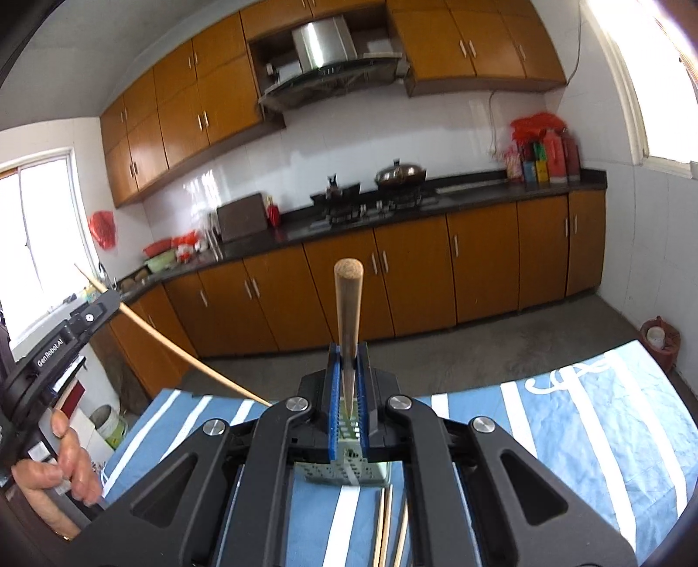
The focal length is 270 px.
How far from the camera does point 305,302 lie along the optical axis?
5.070ft

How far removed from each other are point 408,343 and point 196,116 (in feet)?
6.65

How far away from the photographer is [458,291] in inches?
56.09

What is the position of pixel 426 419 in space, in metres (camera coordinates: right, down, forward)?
(0.022, 0.038, 0.066)

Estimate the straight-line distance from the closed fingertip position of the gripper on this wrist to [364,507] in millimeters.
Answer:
307

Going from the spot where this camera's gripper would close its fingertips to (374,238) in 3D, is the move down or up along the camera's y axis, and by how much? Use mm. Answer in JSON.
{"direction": "up", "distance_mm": 265}

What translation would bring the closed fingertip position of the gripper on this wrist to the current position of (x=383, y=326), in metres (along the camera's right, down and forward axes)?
(0.204, 0.220, 1.440)

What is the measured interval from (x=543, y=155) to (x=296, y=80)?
162.5 centimetres

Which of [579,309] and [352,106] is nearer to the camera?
[579,309]

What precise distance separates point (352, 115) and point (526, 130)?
4.020 ft

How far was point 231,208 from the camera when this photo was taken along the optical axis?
6.202ft

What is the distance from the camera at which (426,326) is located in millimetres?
1542

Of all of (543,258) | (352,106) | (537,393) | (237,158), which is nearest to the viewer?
(537,393)

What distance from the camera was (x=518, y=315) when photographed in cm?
147.5

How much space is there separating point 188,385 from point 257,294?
89.7 centimetres

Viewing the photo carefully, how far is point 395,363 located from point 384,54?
1.72 m

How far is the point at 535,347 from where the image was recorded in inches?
46.28

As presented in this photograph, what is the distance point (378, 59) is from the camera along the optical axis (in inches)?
41.92

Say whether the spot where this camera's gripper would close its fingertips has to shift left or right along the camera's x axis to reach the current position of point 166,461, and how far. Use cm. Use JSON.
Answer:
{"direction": "left", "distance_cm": 4.6}

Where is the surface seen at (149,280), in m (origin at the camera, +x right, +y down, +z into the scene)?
(-1.572, -0.025, 1.699)

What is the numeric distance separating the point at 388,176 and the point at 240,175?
1161 mm

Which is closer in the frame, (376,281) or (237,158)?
(376,281)

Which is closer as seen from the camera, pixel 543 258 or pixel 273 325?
pixel 543 258

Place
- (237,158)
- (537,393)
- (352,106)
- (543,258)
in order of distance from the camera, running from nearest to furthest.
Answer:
1. (537,393)
2. (543,258)
3. (352,106)
4. (237,158)

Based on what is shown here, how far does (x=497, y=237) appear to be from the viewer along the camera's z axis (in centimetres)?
127.2

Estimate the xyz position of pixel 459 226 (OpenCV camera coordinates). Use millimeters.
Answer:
(566, -290, 1277)

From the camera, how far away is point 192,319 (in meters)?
1.72
